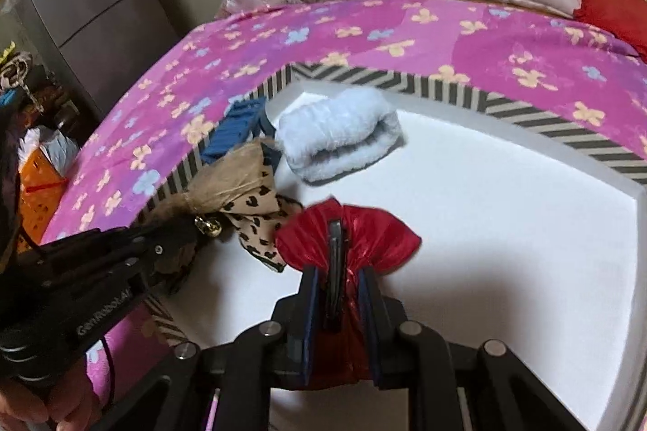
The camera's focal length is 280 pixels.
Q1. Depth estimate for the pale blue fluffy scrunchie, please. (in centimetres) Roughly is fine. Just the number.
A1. 17

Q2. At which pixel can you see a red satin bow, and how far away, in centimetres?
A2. x=352, y=232, 14 cm

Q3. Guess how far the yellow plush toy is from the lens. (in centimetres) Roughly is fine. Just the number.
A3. Yellow plush toy not visible

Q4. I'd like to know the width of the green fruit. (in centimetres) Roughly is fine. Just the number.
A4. Green fruit not visible

